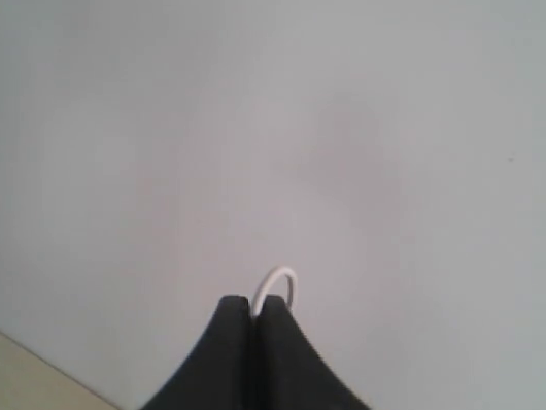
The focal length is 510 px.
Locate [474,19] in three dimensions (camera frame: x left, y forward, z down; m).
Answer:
(-0.175, 0.450, -0.162)

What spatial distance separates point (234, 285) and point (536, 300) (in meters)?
0.330

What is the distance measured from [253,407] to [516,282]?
44.6 centimetres

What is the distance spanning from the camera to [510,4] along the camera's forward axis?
1.434 ft

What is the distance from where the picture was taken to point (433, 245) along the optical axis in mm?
516

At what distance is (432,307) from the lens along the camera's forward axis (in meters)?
0.533

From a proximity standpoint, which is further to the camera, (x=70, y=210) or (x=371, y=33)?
(x=70, y=210)

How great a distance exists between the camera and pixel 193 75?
0.590m

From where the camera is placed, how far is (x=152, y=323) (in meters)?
0.728

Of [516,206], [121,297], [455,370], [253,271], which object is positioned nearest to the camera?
[516,206]

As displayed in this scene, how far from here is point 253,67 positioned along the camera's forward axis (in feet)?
1.809

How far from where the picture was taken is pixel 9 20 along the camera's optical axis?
2.305ft

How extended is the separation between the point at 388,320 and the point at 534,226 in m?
0.175

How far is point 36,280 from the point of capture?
83.1 centimetres

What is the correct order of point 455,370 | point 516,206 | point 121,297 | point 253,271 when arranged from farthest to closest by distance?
1. point 121,297
2. point 253,271
3. point 455,370
4. point 516,206

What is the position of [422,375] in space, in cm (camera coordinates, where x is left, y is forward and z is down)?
(-15.9, 55.7, 18.1)

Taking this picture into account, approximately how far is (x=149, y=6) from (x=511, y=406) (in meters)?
0.579

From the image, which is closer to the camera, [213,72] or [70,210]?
[213,72]

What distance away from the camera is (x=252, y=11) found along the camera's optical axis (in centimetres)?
53.5

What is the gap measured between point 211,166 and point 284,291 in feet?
0.570

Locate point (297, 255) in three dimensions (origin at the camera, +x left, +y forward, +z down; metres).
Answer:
(-0.028, 0.589, 0.059)

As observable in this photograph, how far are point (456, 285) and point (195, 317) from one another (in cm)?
34.1

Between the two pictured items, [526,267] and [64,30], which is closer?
[526,267]
